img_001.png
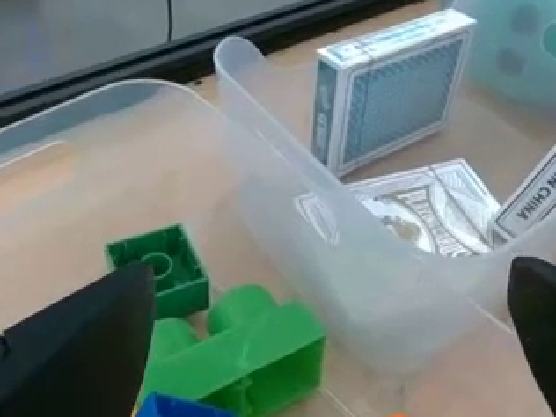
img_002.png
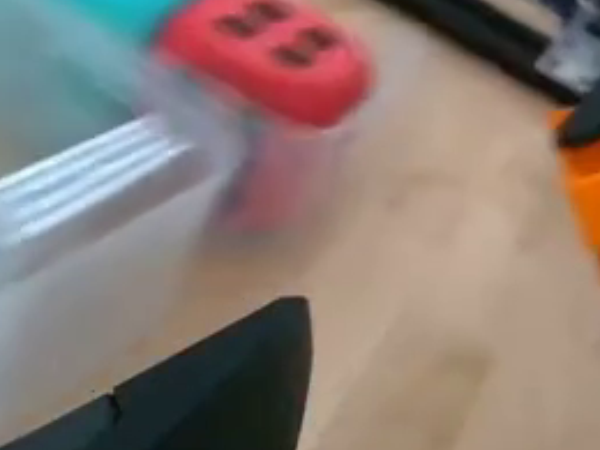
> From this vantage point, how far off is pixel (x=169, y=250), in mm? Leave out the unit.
262
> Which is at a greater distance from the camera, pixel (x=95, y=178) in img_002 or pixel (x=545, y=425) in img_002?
pixel (x=545, y=425) in img_002
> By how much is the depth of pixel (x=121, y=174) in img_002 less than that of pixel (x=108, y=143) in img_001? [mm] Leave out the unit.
56
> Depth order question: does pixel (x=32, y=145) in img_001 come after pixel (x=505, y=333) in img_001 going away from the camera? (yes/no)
No
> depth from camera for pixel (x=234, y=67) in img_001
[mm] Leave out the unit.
230
